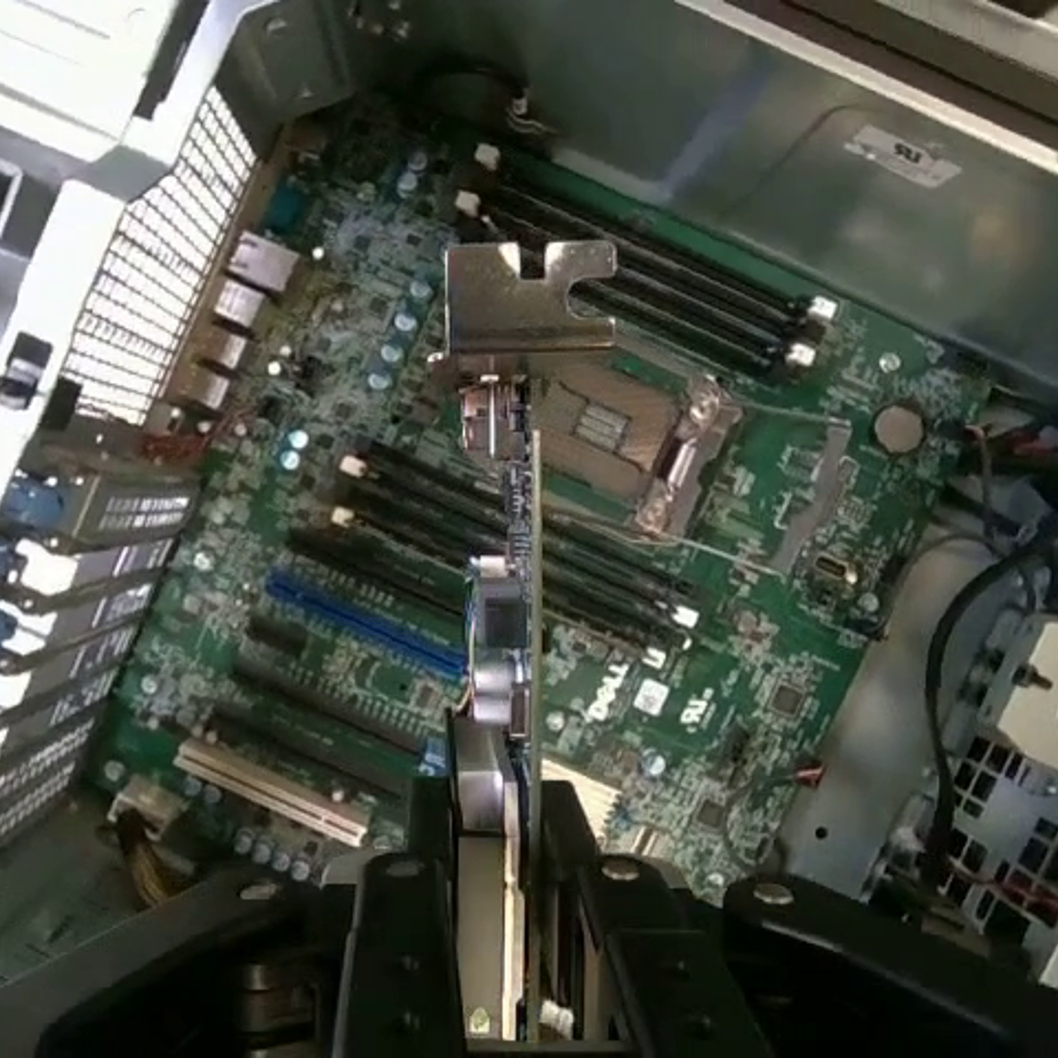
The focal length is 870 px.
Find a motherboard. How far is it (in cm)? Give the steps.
Position in the image: (748, 463)
Edges: (204, 426), (840, 704)
Size in the image = √((840 - 204)² + (704 - 426)²) = 694 px
Physical size ≈ 29.0 cm
Depth = focal length · physical size / size in the image = 870 · 29.0 / 694 = 36.4 cm
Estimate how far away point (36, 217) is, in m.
0.362
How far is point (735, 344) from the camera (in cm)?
35.6
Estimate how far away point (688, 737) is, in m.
0.366
